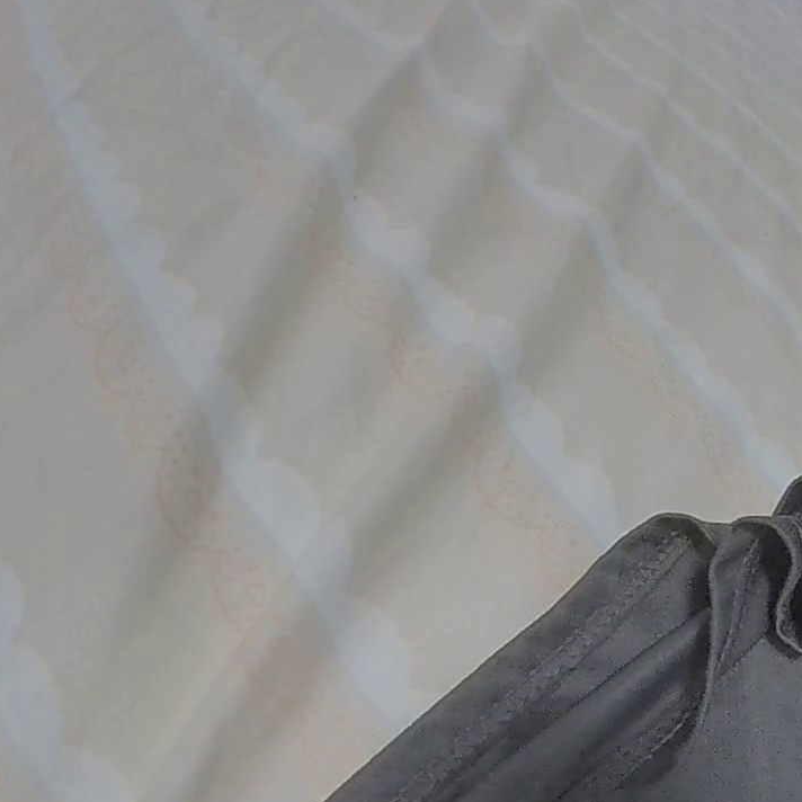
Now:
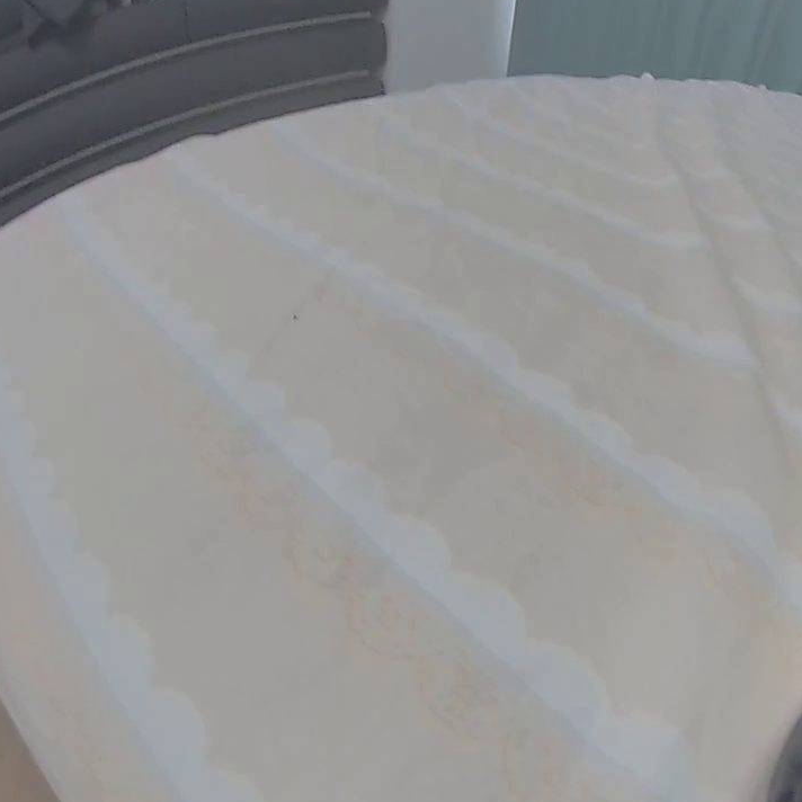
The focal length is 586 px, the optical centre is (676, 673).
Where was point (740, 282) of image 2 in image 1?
[361, 206]
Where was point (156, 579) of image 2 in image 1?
out of view
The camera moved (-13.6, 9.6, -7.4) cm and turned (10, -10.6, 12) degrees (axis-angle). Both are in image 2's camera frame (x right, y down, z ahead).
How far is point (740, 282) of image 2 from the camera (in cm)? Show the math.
Same point in image 1: (361, 206)
Lens distortion: too large to triangulate
Depth by eye ≈ 26.8 cm
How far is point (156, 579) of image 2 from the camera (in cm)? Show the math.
Same point in image 1: out of view, so can't triangulate
Depth by eye ≈ 12.5 cm
